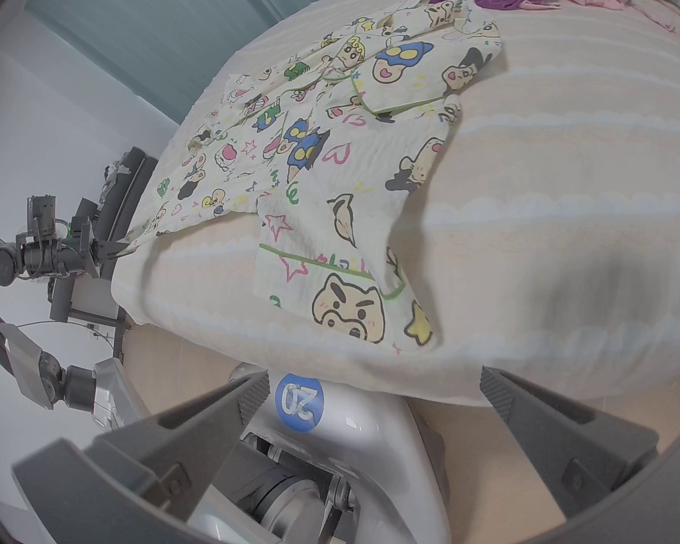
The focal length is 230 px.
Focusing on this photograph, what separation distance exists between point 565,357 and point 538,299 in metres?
0.034

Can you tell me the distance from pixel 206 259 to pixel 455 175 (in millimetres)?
263

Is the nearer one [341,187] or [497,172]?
[497,172]

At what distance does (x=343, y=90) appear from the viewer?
6.57 inches

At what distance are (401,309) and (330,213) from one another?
0.081 metres

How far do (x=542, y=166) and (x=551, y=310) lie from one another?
3.55 inches

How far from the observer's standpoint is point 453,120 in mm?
138

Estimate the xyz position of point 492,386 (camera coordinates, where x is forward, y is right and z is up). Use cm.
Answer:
(7.6, 6.2, -4.9)

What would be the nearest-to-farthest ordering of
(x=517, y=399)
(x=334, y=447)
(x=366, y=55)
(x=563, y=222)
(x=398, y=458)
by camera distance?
(x=517, y=399) → (x=563, y=222) → (x=366, y=55) → (x=398, y=458) → (x=334, y=447)

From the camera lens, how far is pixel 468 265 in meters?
0.110

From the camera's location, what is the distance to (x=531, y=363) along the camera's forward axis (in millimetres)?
85

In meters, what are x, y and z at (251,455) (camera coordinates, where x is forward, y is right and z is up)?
(0.259, -0.130, -0.255)

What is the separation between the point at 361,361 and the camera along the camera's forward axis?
5.25 inches

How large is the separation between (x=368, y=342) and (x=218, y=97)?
82.5cm

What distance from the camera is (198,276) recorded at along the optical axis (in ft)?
0.817

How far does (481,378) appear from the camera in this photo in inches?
3.34

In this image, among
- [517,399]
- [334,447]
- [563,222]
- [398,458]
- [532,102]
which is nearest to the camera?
[517,399]

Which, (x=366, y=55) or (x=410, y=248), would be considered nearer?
(x=410, y=248)

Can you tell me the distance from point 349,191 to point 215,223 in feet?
0.633

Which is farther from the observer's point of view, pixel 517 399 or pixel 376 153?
pixel 376 153

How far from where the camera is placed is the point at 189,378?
0.907 m

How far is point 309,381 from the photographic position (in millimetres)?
326

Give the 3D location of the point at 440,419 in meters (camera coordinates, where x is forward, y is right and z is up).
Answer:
(0.386, 0.198, -0.306)
